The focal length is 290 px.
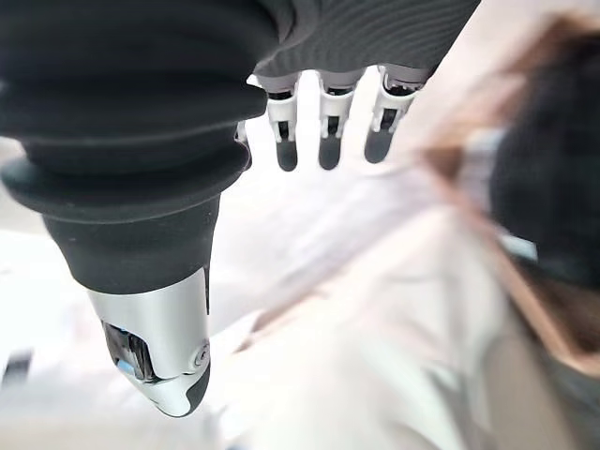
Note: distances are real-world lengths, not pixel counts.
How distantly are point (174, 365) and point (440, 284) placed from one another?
41.2cm

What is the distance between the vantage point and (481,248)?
42.8 centimetres

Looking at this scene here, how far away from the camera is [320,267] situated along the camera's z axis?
3.450 ft

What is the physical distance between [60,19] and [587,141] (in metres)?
0.427

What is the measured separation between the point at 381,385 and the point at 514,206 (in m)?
0.278

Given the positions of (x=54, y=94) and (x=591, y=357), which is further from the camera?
(x=591, y=357)

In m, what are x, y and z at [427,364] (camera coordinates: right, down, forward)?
(0.168, 0.152, 0.353)

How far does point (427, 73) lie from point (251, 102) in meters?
0.079

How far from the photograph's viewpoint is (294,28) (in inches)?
2.89

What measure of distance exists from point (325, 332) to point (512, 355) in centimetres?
23.6

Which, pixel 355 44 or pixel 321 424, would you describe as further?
pixel 321 424

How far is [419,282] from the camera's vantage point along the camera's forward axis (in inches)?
16.22

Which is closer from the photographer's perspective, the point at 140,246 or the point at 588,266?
the point at 140,246

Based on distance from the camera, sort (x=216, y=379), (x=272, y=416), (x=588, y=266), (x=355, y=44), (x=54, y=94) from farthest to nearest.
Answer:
1. (x=216, y=379)
2. (x=272, y=416)
3. (x=588, y=266)
4. (x=355, y=44)
5. (x=54, y=94)

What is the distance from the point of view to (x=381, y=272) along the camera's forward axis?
457 millimetres

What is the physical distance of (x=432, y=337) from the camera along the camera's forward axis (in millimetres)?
368

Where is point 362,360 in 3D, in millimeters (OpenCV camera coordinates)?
(95, 157, 374)

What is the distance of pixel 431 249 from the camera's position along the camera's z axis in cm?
44.2

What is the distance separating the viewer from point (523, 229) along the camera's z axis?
0.370 m

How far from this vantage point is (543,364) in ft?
1.178

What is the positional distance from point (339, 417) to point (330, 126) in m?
0.344

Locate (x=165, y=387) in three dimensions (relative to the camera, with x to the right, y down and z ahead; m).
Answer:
(-0.030, 0.037, 0.072)

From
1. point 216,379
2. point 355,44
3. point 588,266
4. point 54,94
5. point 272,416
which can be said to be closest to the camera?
point 54,94
